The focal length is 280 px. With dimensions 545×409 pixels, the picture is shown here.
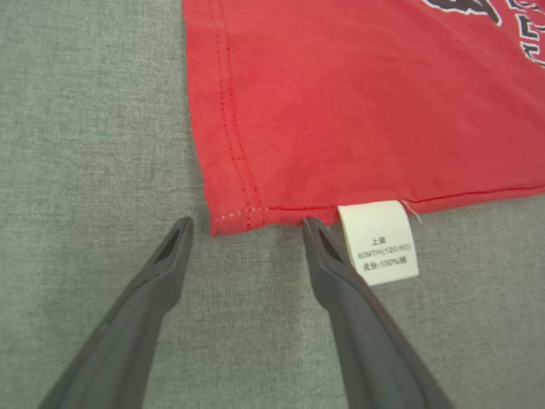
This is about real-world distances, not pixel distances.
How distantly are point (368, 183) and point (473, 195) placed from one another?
0.056 meters

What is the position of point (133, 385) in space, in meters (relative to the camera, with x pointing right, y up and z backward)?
(-0.031, -0.040, -0.059)

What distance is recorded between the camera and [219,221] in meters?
0.095

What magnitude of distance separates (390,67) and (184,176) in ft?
0.380

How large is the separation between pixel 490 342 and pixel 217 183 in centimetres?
14.1

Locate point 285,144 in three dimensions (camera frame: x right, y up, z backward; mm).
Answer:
(5, 25, -112)

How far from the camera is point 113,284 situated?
0.281 ft

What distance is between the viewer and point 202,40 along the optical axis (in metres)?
0.111

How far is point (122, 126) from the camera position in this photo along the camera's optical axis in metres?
0.095

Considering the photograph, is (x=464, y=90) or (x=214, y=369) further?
(x=464, y=90)

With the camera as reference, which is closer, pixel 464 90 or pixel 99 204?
pixel 99 204

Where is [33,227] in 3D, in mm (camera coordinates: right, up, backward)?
(-77, -8, -81)

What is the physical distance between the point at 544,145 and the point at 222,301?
7.59 inches

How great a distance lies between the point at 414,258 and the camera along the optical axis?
0.107 metres

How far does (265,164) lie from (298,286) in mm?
47

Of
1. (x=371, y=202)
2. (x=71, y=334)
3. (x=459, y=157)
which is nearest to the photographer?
(x=71, y=334)

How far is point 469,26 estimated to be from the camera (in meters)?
0.171

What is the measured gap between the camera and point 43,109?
0.088 meters

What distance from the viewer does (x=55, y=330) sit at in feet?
0.260

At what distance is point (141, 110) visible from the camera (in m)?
0.098

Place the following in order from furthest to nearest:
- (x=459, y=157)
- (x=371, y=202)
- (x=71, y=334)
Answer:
(x=459, y=157) > (x=371, y=202) > (x=71, y=334)

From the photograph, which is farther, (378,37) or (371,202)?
(378,37)

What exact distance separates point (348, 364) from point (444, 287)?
79 mm
